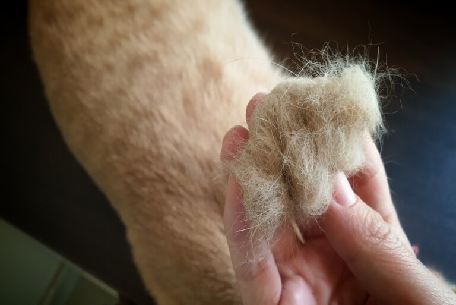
Report the depth value at the clump of cat fur. Roughly is fine.
Answer:
21 cm
So how long's the clump of cat fur? Roughly is fine.
Answer:
9 cm
